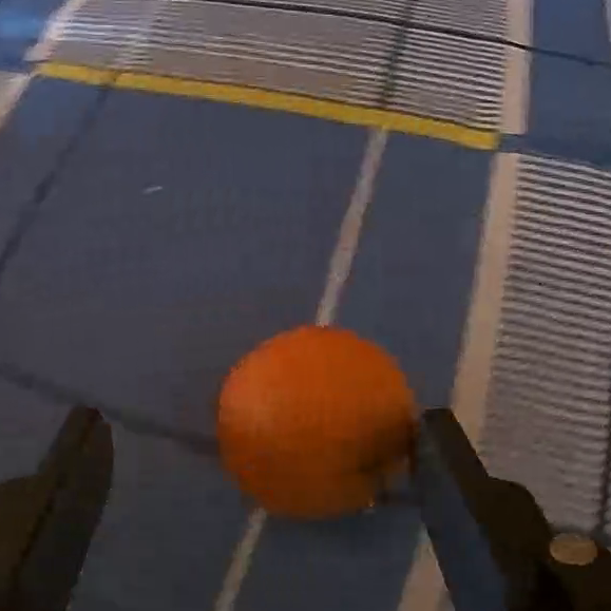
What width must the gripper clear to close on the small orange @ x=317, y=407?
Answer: The small orange @ x=317, y=407: about 3.6cm.
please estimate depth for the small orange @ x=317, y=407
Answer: I'd estimate 11.6cm.
